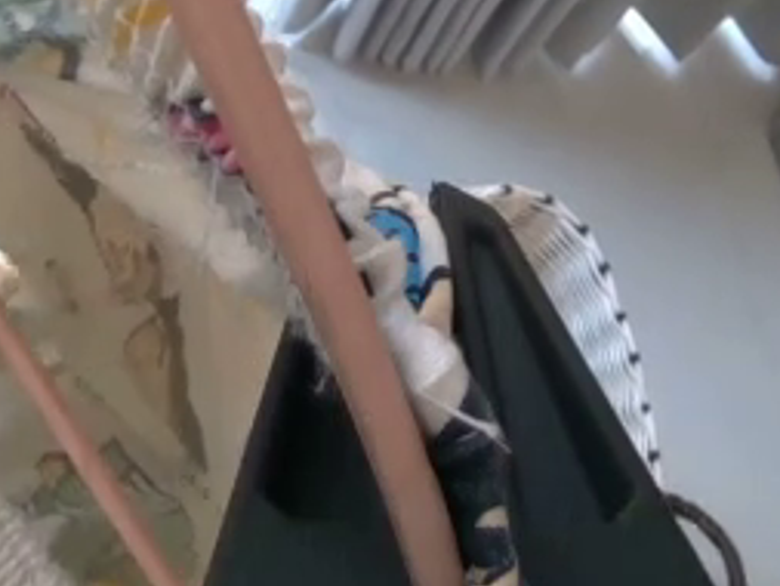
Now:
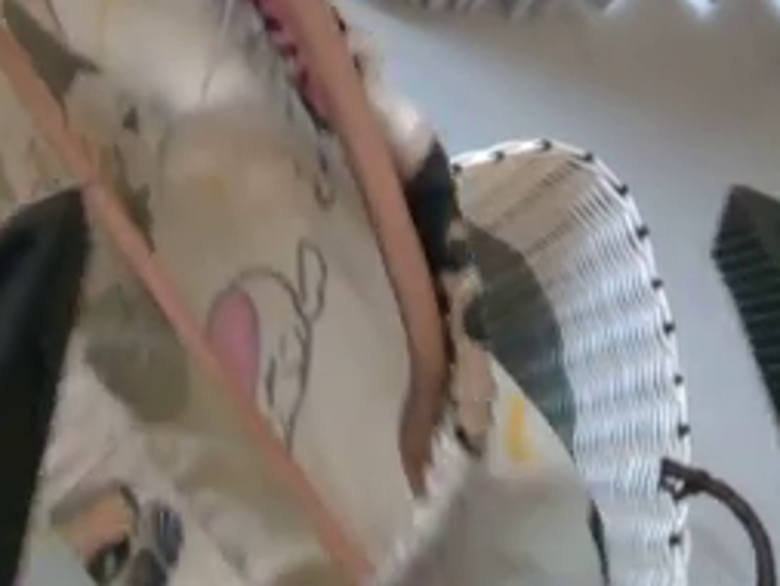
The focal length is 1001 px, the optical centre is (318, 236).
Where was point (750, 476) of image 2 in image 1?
[743, 518]
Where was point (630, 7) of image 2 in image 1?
[597, 66]
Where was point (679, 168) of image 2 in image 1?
[652, 217]
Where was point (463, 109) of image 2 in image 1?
[441, 168]
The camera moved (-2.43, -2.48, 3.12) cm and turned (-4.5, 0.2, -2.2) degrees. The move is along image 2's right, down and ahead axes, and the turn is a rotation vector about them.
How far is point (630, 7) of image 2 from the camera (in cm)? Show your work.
Same point in image 1: (597, 66)
Lens distortion: small
Without the rotation = (597, 66) rotated by (4.5, -0.2, 2.2) degrees = (606, -5)
Disparity in x = 606 - 630 = -24 px
Pixels from centre = 606 - 318 = 288 px
Depth = (focal length * move right - pixels from centre * move ahead) / disparity = (1001 * (-2.43) - 288 * 3.12) / (-24) = (-2432.43 - 898.56) / (-24) = -3330.99 / (-24) = 138.8 cm
